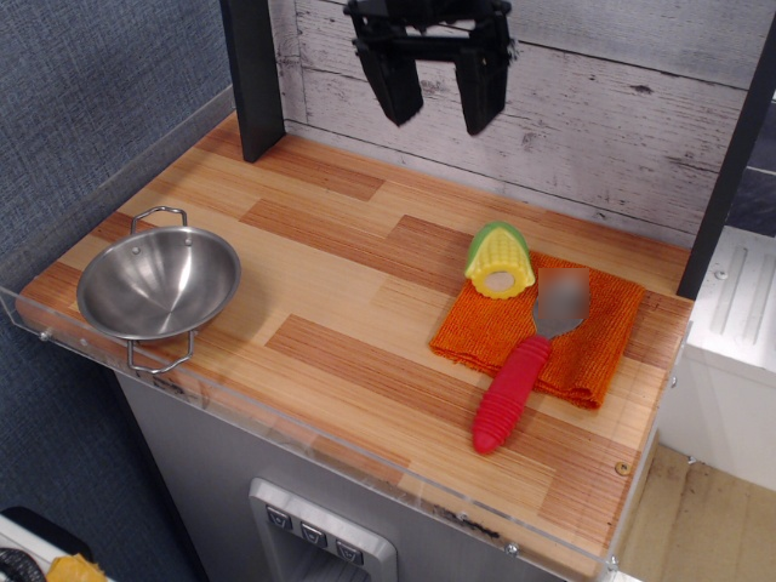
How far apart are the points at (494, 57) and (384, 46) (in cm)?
6.9
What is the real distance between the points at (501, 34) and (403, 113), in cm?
8.9
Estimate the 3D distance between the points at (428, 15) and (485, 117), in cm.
5.9
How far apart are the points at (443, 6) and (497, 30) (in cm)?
3.4
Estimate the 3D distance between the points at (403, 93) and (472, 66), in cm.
7.0
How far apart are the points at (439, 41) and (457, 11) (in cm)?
2.5
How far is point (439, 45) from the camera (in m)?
0.382
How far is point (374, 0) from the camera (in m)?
0.404
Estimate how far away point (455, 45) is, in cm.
37.7
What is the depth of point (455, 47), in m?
0.377
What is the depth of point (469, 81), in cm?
37.3
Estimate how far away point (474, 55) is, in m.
0.361
